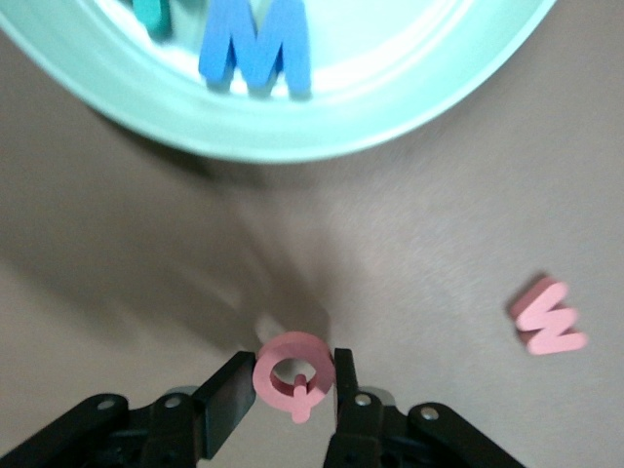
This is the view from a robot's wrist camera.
Is the pink q-shaped letter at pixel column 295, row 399 too wide for the fingers, given they open to 7 centimetres?
No
Across the image, toward the pink q-shaped letter, which way does the mint green plate at pixel column 395, row 62 need to go? Left or right?
Left
For moving the pink q-shaped letter to the mint green plate at pixel column 395, row 62, state the direction in the image: up or down.
Up
